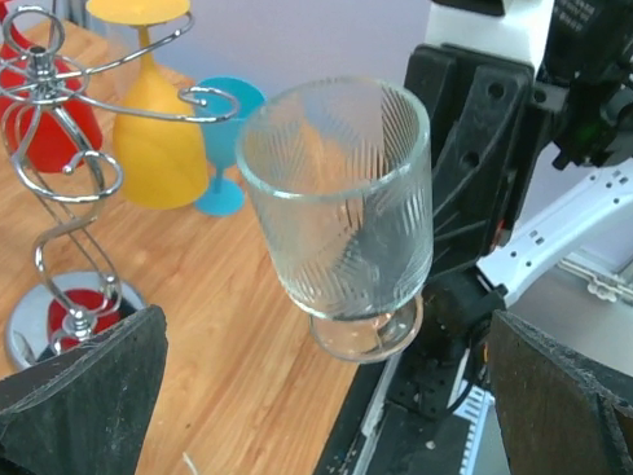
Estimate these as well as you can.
### I want to know how far the surface at <408, 221> is from the camera. (in centimeters) Just the number.
19.3

### Compute the depth of the surface at <495, 272> in camera coordinates. (in centimeters) Just the number.
57.8

### So how far away from us is the surface at <333, 197> in this picture? (in centimeters) Just the number.
17.4

### I want to know how far the surface at <602, 223> is from the camera. (in centimeters) Just the number.
55.0

### Which has the larger depth value, the surface at <209, 149> or the surface at <606, 202>?
surface at <209, 149>

### What's the distance from my viewpoint to the surface at <206, 278>? (in centimeters) Just the number.
68.7

